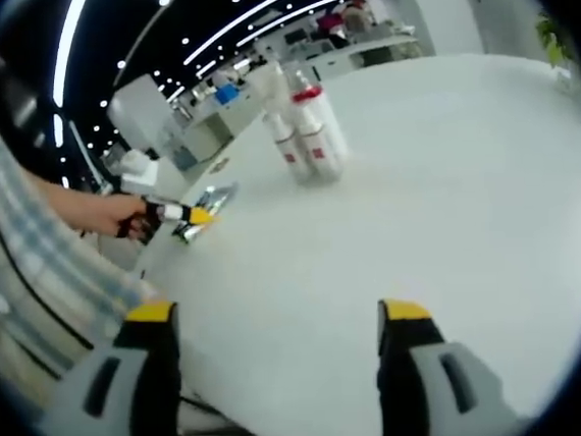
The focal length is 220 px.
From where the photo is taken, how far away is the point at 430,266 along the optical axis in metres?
0.154

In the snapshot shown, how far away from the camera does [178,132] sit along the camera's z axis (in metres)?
3.483

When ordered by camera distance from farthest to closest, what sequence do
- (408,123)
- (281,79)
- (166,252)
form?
(166,252), (408,123), (281,79)

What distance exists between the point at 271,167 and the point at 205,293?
0.275 metres

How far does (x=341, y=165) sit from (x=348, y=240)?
128 mm

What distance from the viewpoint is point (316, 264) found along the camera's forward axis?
21.7 cm

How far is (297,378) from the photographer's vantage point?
139mm

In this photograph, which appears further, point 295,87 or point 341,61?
point 341,61

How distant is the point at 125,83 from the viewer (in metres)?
2.816

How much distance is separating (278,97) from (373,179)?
0.169 m

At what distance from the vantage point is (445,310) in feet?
0.401

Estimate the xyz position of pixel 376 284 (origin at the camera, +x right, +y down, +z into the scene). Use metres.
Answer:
(0.076, 0.059, 0.170)

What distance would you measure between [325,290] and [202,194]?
427 mm

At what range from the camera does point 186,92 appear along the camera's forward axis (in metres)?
4.213

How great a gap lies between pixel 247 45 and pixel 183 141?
338.6cm

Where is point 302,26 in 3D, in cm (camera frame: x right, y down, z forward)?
(38.7, -480.1, 375.2)

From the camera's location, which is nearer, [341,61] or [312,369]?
[312,369]

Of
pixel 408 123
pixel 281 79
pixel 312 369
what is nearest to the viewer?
pixel 312 369

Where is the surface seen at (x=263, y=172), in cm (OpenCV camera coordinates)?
(-5.4, -9.2, 42.3)

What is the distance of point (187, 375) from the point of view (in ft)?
0.562

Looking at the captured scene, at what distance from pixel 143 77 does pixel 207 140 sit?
95.86 inches

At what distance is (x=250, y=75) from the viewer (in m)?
0.249

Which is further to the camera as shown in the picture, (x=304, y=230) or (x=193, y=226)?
(x=193, y=226)
